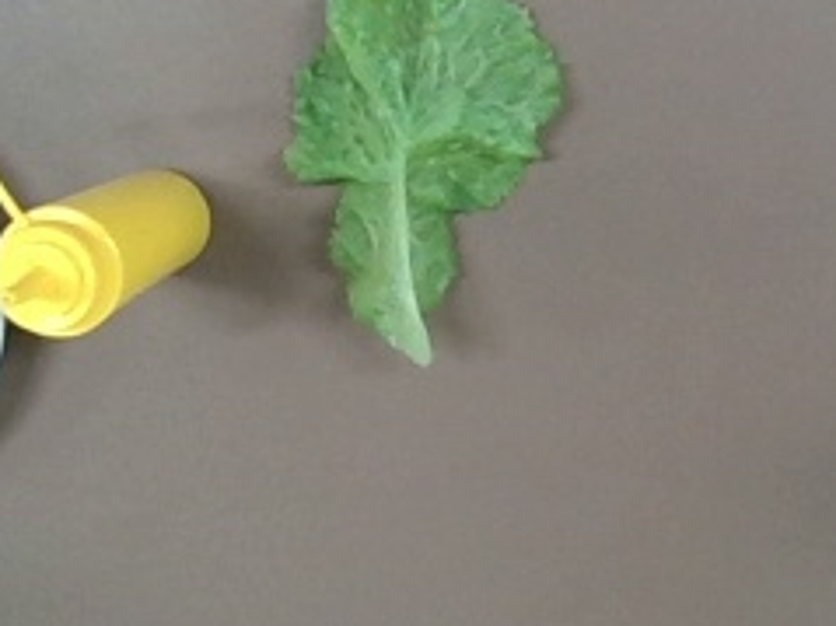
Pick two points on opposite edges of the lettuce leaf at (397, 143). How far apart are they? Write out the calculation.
Actual size ≈ 10.5 cm
Edge pixels: (295, 88), (501, 200)
Size in pixels = sqrt((501 - 295)^2 + (200 - 88)^2) = 234 px
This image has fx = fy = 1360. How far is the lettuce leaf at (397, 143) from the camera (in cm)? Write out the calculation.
Distance = focal length * actual size / size in pixels = 1360 * 10.5 / 234 = 61.0 cm
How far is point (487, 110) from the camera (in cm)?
59.5
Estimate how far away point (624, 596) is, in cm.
63.3
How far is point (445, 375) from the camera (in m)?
0.624
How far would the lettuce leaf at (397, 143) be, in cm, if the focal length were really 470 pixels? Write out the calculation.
Distance = focal length * actual size / size in pixels = 470 * 10.5 / 234 = 21.1 cm
